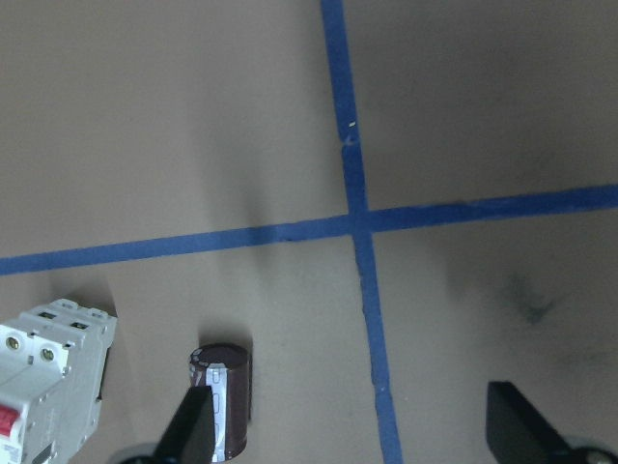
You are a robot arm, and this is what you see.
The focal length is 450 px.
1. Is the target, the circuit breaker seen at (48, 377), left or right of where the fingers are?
I'm going with left.
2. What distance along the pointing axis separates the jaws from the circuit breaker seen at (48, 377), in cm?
Approx. 4.6 cm.
